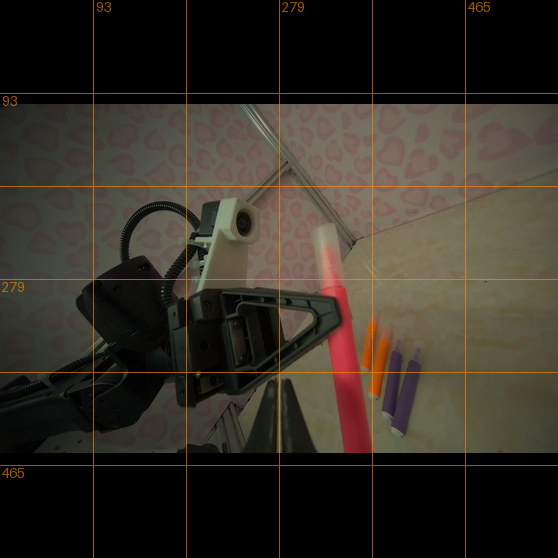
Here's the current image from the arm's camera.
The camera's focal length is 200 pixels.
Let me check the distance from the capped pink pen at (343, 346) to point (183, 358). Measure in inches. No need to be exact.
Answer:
4
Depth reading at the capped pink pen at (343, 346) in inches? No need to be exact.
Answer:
4
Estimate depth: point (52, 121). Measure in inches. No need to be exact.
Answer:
20
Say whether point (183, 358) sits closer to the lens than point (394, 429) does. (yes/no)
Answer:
yes
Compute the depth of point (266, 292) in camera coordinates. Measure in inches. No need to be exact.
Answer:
5
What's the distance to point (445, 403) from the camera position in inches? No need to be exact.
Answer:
10
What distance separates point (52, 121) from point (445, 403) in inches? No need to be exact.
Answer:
39
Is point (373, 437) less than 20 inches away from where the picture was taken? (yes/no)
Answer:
yes
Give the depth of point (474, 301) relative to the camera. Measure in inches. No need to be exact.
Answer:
12
